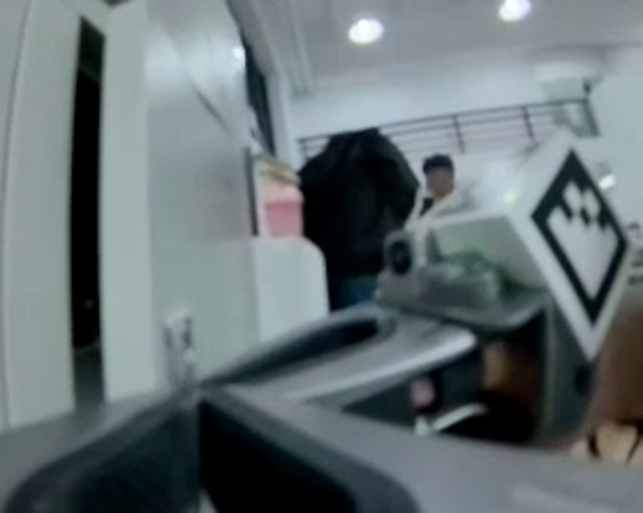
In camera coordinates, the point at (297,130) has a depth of 625.2 cm.
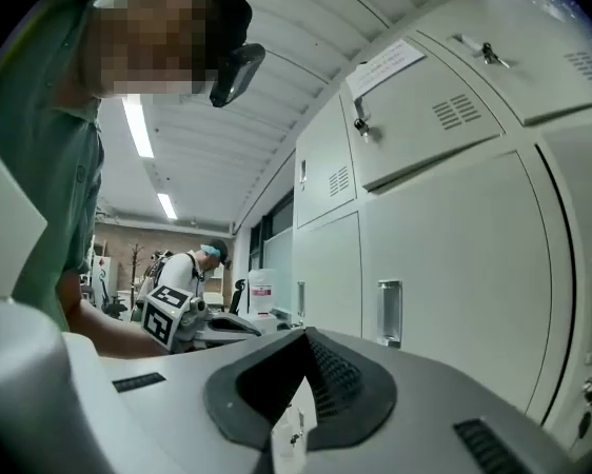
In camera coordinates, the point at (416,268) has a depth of 19.3 cm.
